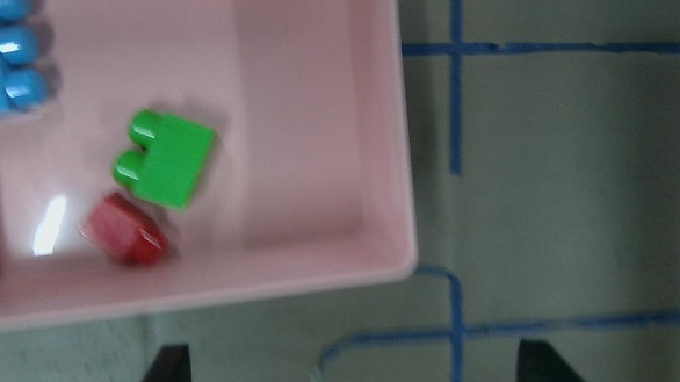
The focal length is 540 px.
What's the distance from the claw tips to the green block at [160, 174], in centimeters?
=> Approximately 25.5cm.
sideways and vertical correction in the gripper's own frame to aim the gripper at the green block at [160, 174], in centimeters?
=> 11.9cm to the left, 2.3cm up.
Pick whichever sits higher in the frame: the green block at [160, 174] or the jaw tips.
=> The green block at [160, 174].
